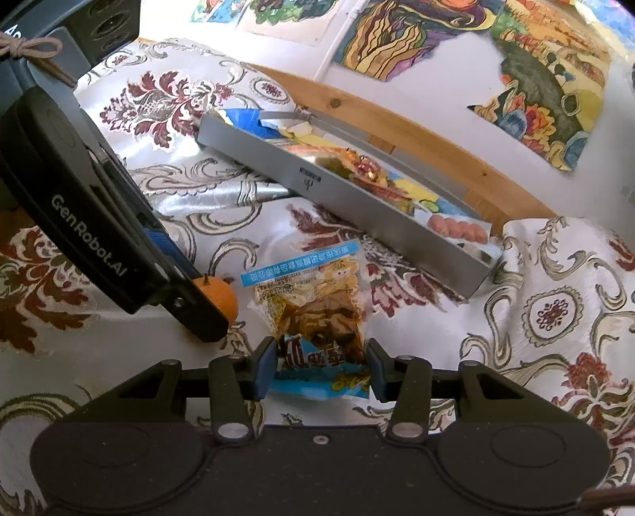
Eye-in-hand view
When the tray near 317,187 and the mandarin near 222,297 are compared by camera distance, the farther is the tray.
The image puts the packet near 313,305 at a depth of 144 mm.
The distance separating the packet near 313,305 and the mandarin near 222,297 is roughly 52 mm.
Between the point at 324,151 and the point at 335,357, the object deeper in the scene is the point at 324,151.
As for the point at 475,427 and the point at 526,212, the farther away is the point at 526,212.
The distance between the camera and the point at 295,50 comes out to 524 mm.
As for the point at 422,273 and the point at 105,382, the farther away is the point at 422,273.
